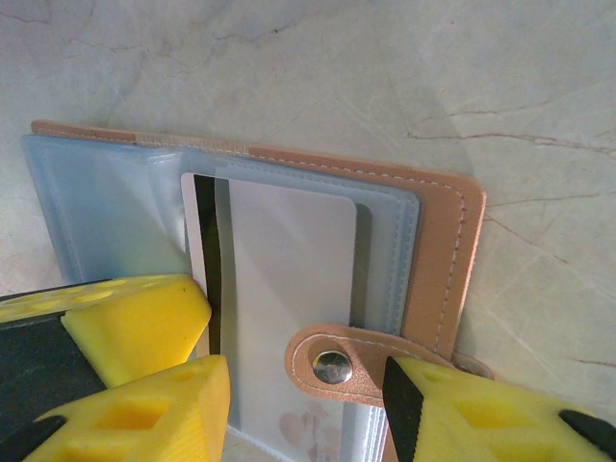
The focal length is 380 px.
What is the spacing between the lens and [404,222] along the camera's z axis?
0.255ft

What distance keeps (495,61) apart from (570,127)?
17 millimetres

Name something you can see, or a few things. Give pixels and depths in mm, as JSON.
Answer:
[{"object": "metal snap", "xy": [333, 367], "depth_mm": 96}, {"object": "card holder", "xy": [437, 251], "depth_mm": 79}, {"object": "strap", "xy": [361, 370], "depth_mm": 93}, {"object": "white credit card", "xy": [284, 289], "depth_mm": 101}]

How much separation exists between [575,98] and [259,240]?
72 mm

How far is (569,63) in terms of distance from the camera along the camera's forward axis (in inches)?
2.44

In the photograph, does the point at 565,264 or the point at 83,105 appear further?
the point at 83,105

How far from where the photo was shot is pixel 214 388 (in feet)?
0.26

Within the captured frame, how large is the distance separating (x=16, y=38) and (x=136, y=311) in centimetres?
13.2

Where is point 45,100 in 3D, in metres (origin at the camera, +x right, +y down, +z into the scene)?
(-0.104, -0.053, 0.152)

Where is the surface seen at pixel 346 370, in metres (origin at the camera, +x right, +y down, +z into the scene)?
(0.011, 0.035, 0.095)

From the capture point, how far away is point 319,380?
99mm

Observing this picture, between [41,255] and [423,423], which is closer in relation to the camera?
[423,423]

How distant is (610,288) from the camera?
0.223ft

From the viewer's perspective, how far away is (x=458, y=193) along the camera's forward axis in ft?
0.25

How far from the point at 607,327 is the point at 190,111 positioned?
0.11m

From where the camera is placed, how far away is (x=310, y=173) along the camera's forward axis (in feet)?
0.30

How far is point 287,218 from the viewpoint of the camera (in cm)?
9.3
